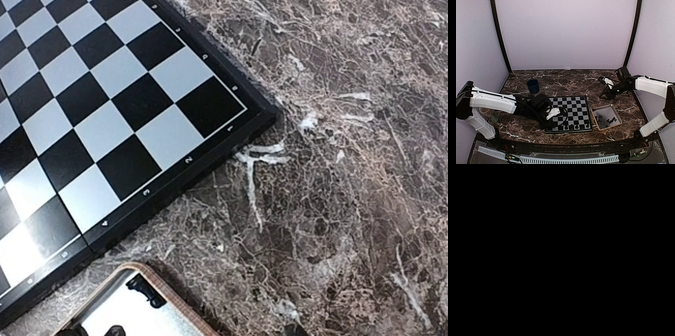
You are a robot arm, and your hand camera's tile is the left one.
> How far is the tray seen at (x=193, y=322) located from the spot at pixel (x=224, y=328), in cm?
2.3 centimeters.
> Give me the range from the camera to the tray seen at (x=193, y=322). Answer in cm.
18.7 centimeters.
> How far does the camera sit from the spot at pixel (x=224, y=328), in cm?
19.8 centimeters.
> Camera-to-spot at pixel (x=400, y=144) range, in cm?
22.3 centimeters.
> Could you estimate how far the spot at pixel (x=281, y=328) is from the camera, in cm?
19.6 centimeters.
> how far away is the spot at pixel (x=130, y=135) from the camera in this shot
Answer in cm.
21.7 centimeters.
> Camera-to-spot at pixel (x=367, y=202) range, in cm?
21.4 centimeters.
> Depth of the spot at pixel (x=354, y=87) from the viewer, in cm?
23.7 centimeters.
